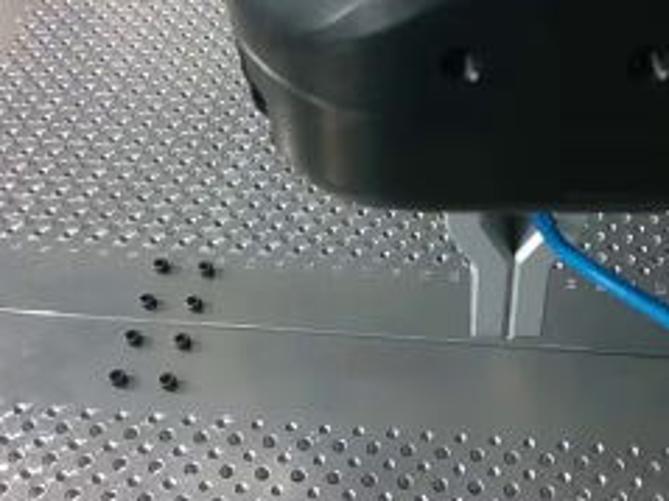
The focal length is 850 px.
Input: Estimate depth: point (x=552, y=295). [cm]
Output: It's 55.4 centimeters away.
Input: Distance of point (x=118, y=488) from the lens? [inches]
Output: It's 19.2 inches away.
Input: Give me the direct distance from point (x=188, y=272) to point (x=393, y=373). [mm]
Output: Approximately 161 millimeters.
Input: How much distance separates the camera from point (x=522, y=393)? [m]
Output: I'd say 0.504 meters.
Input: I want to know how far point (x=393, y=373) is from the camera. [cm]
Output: 52.2 centimeters or so.
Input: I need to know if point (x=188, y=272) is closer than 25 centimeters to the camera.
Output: No
